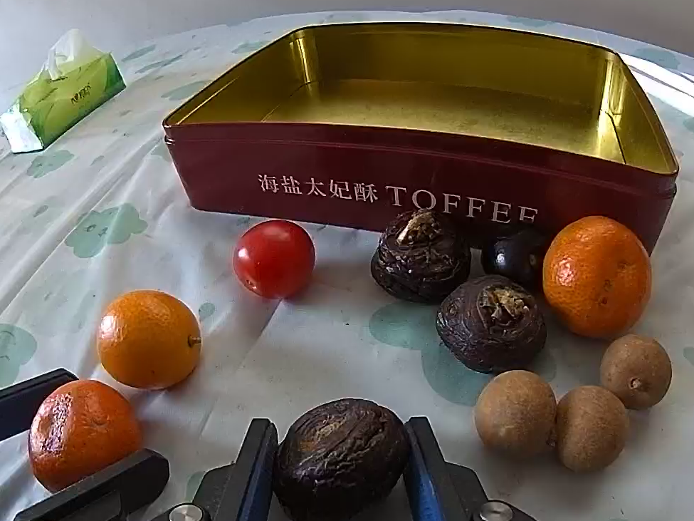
(1) Measured side to side, is the wrinkled dark fruit near (342, 460) larger than 3 inches?
Solution: no
